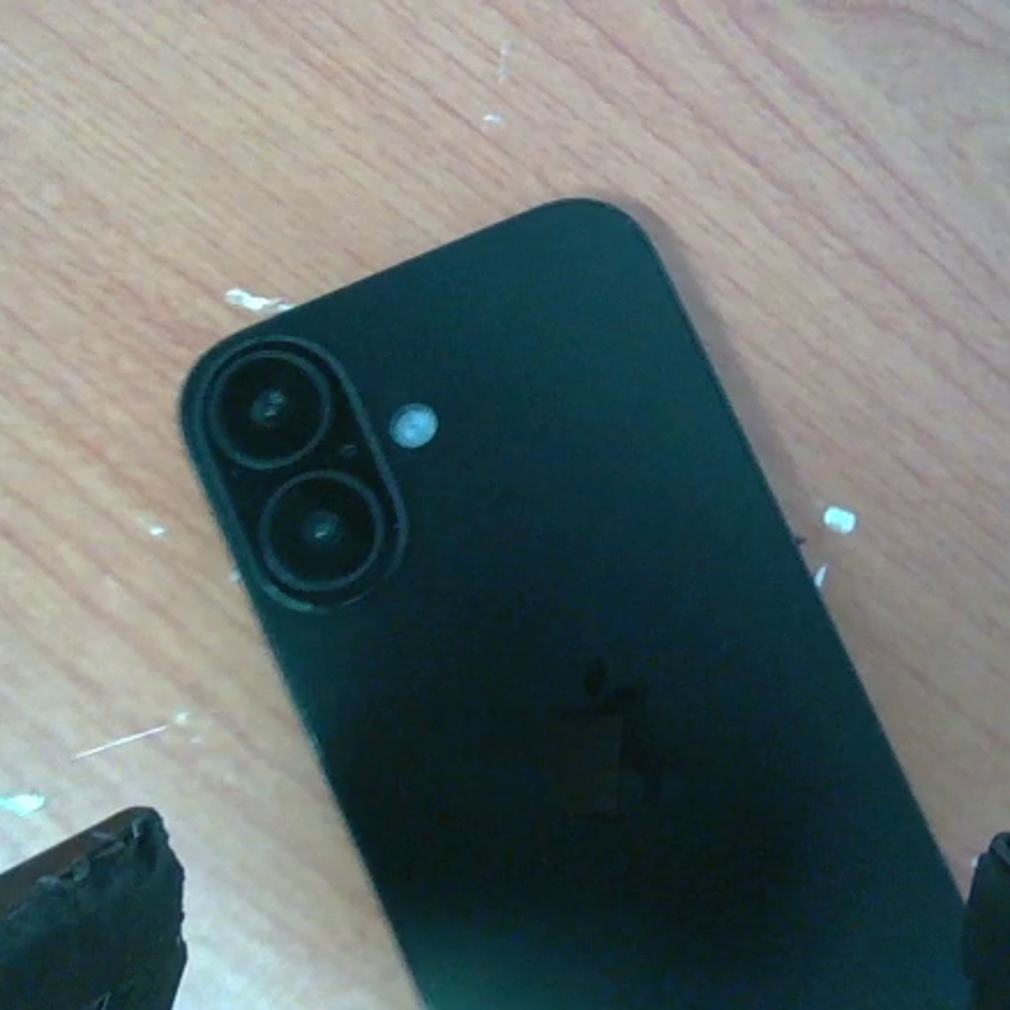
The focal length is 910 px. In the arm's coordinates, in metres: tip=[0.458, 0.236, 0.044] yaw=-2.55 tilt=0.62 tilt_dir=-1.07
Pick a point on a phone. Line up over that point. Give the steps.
Phone: at (568, 692)
Where the gripper would land: (569, 819)
Gap right in the picture ~ 0.000 m
Gap up in the picture ~ 0.017 m
Picture right, in the arm's axes = (cos(yaw), sin(yaw)) = (cos(-2.55), sin(-2.55)) = (-0.830, -0.558)
Picture up, in the arm's axes = (-sin(yaw), cos(yaw)) = (0.558, -0.830)
Move = gap right * picture right + gap up * picture up = 0.000 * (-0.830, -0.558) + 0.017 * (0.558, -0.830) = (0.009, -0.014) m
Target = tip + move = (0.458, 0.236) + (0.009, -0.014) = (0.467, 0.222) m
Distance to move = sqrt(0.009**2 + (-0.014)**2) = 0.017 m
Lined up before moving (within 0.02 m)? 0.017 < 0.02, so yes
